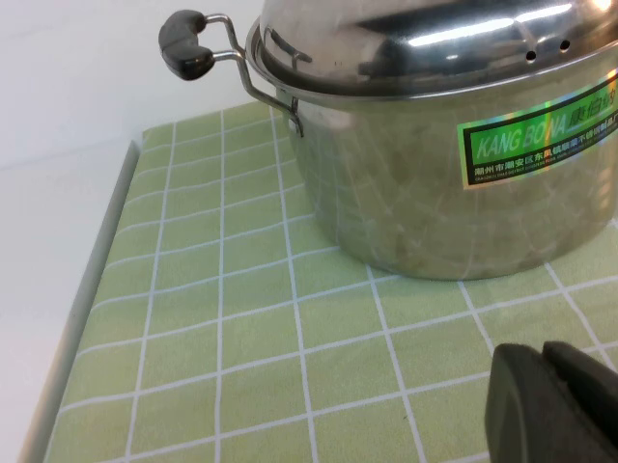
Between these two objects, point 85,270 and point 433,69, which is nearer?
point 433,69

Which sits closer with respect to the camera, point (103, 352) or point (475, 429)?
point (475, 429)

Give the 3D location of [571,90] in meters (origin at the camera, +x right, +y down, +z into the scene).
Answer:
(0.120, -0.068, 0.267)

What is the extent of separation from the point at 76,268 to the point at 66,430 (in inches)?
6.54

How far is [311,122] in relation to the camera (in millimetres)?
322

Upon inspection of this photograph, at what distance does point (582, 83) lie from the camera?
10.45 inches

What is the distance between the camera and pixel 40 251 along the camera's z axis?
0.52 meters

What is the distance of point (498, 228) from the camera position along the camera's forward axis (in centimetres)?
32.2

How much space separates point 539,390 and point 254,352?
27.8cm

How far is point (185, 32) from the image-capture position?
32.6 cm

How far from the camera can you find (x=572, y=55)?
0.25 meters

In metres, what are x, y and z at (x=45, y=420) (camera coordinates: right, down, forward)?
(-0.159, 0.111, 0.361)

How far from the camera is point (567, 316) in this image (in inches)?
12.41

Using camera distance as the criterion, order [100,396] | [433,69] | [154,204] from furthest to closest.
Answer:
1. [154,204]
2. [100,396]
3. [433,69]

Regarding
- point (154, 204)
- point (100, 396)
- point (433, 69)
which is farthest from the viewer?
point (154, 204)

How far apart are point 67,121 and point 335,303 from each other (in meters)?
0.43

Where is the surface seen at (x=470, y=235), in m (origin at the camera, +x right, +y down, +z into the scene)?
(0.093, -0.002, 0.328)

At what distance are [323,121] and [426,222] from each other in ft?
0.27

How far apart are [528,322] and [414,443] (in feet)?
0.31

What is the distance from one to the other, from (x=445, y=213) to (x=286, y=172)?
0.22 metres

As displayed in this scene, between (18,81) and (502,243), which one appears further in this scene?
(18,81)

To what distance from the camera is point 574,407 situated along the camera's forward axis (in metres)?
0.09

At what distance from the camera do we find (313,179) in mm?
370
